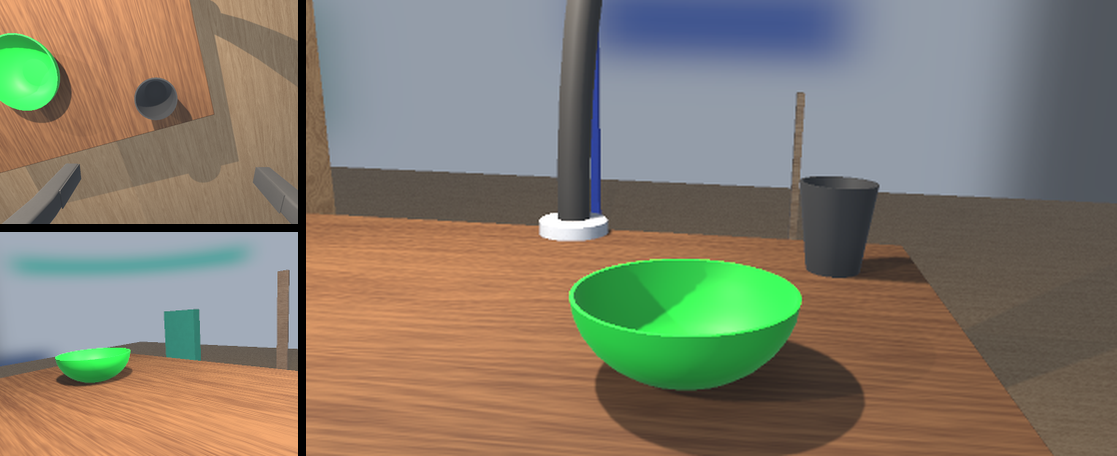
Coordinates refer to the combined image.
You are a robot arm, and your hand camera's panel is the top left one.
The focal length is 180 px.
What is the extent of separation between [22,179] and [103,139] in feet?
3.92

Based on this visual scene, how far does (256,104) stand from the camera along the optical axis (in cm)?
109.7

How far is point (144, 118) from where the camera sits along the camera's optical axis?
18.82 inches

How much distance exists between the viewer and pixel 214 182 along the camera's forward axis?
1253 millimetres

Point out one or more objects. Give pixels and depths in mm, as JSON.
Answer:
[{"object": "cup", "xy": [155, 98], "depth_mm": 458}, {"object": "bowl", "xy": [26, 73], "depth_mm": 451}]

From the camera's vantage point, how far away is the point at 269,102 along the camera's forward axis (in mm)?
1090

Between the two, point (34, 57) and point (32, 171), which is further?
point (32, 171)

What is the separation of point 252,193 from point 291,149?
0.39 meters

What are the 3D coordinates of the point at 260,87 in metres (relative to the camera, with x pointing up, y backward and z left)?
(0.144, -1.069, -0.670)

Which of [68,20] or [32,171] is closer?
[68,20]

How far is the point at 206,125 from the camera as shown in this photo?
114.4 centimetres

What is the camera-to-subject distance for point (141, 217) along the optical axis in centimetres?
135.3

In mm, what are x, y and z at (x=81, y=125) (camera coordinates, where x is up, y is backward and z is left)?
(-39, -489, 185)

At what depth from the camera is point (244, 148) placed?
3.865 feet

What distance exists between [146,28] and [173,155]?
940 mm

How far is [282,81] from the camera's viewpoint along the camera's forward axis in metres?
1.05

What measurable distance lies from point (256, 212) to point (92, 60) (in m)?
1.53
